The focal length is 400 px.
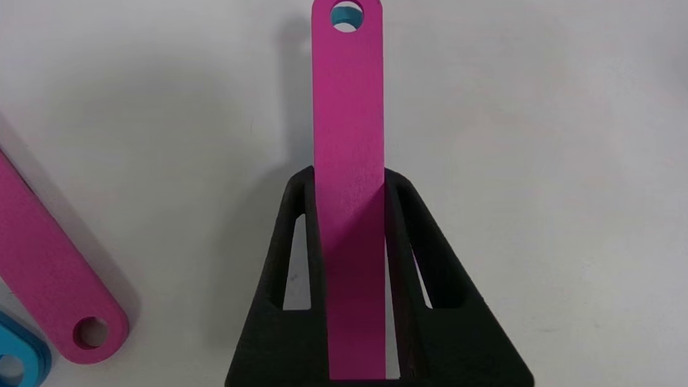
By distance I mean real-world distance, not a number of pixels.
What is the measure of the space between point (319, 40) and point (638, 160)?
0.492 feet

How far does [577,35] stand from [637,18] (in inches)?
1.41

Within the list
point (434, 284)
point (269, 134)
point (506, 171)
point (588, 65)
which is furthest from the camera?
point (588, 65)

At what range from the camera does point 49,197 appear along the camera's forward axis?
0.12 m

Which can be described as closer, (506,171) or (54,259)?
(54,259)

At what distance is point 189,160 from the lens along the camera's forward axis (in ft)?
0.43

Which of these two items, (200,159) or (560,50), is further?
(560,50)

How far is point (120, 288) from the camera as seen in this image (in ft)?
0.39

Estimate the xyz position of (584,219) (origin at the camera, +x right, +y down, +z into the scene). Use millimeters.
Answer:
(95, 10, 164)

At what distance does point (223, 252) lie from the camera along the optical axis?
0.418 feet

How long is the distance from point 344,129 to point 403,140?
45 mm

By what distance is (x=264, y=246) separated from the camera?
0.431ft

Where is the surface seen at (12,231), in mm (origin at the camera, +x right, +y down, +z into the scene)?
(-92, 10, 105)

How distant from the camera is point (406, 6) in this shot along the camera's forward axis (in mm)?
162

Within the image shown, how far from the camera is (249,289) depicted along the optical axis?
12.8 centimetres

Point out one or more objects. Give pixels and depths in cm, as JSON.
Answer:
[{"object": "strip", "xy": [348, 102], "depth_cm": 11.1}]

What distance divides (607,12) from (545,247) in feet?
0.38

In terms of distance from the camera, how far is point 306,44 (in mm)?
149
